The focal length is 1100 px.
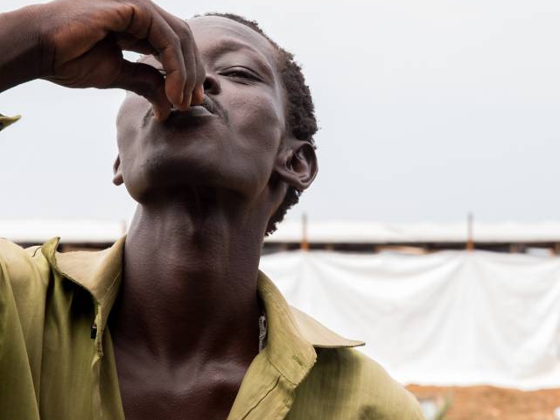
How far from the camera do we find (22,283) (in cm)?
225

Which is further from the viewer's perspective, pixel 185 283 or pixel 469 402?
pixel 469 402

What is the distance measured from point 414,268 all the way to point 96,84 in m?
13.3

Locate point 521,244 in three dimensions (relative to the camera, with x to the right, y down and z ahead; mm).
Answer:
(4227, 604, 19412)

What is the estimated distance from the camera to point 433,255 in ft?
49.8

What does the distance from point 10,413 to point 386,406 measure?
89 cm

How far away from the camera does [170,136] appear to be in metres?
2.40

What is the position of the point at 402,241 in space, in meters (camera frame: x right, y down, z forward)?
(2.03, 0.51, 18.30)

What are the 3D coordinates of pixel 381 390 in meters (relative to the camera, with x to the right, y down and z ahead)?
(0.24, 0.42, 2.56)

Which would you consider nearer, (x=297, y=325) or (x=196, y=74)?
(x=196, y=74)

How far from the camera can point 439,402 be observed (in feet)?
44.6

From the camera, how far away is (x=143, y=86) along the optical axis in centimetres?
210

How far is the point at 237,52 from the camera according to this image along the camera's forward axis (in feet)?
8.86

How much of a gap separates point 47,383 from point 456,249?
17.2 metres

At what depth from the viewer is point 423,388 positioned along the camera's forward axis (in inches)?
662

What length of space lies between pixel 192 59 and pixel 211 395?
77 centimetres

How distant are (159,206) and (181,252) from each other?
119 mm

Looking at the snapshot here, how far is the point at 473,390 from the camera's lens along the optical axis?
17.7 m

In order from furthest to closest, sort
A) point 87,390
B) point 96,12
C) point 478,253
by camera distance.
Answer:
point 478,253 > point 87,390 > point 96,12

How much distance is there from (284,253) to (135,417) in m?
12.7

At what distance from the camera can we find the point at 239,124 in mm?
2550

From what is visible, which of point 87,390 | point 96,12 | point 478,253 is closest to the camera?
point 96,12

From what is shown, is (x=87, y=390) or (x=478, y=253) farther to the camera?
(x=478, y=253)
